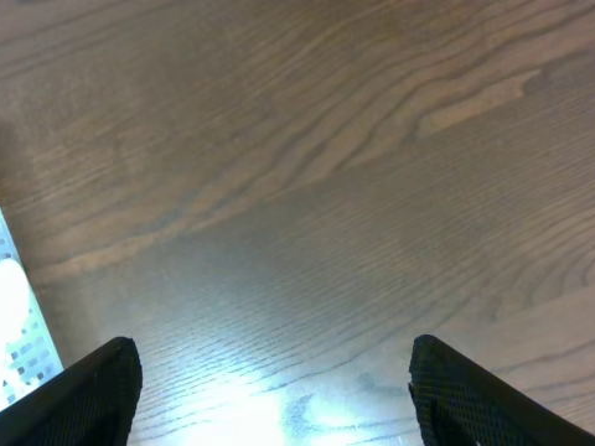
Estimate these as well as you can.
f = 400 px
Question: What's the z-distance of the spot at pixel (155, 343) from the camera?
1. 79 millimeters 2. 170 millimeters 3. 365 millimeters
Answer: 3

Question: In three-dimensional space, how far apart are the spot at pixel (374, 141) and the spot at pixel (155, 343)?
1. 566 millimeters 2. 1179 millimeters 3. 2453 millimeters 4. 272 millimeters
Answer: 4

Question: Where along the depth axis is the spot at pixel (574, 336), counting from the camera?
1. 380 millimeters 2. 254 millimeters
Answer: 1

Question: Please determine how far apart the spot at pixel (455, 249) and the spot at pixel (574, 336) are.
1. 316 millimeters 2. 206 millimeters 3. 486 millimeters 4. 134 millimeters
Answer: 4

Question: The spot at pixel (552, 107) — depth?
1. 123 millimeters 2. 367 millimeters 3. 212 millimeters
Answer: 2

